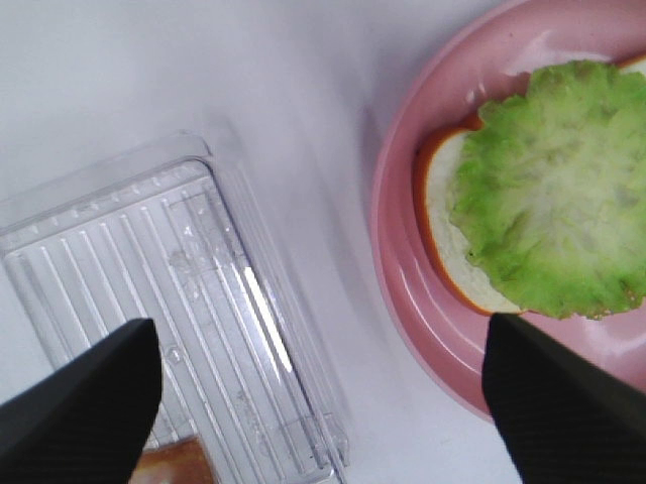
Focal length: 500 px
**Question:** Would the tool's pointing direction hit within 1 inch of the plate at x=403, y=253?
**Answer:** No

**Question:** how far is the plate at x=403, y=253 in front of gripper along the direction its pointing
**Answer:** Around 4.7 inches

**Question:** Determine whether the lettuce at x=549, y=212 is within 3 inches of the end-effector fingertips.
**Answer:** No

